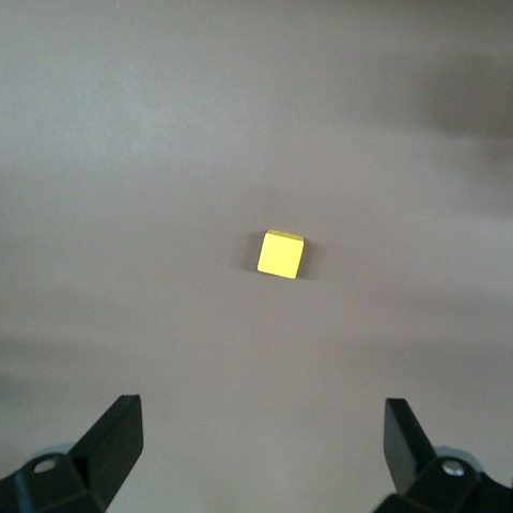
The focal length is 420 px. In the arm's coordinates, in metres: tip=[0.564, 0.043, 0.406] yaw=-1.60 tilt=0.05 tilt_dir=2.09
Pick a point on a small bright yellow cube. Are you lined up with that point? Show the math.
Small bright yellow cube: at (281, 251)
Going straight down, the gripper lands at: (295, 264)
Offset right in the picture ≈ -0.016 m
Offset up in the picture ≈ 0.017 m
Picture right, in the arm's axes = (cos(yaw), sin(yaw)) = (cos(-1.60), sin(-1.60)) = (-0.029, -1.000)
Picture up, in the arm's axes = (-sin(yaw), cos(yaw)) = (1.000, -0.029)
Move = offset right · picture right + offset up · picture up = -0.016 · (-0.029, -1.000) + 0.017 · (1.000, -0.029) = (0.017, 0.016) m
Goal = tip + move = (0.564, 0.043) + (0.017, 0.016) = (0.581, 0.059) m
Distance to move = √(0.017² + 0.016²) = 0.023 m
Lined up (within 0.02 m)? 0.023 ≥ 0.02, so no
